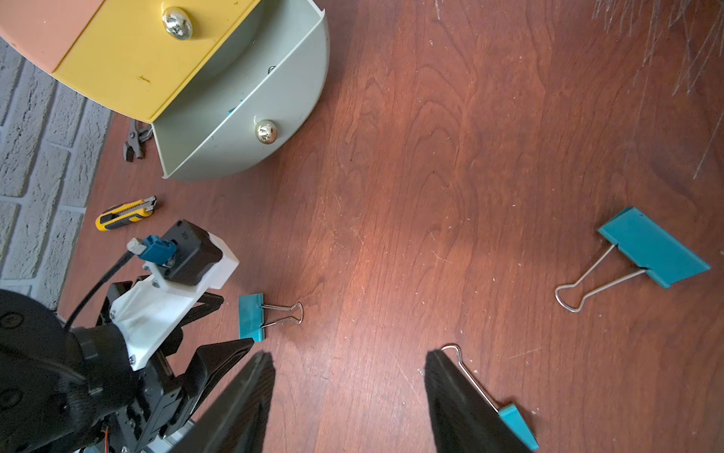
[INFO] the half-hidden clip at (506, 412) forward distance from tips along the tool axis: 5 centimetres
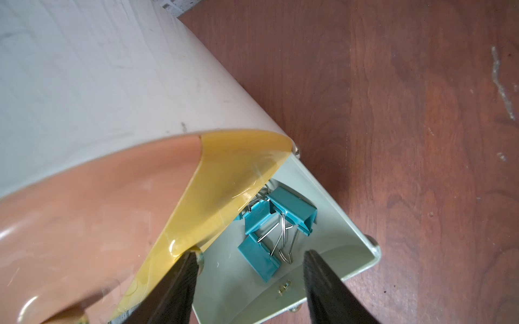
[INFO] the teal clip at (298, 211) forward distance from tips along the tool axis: 9 centimetres
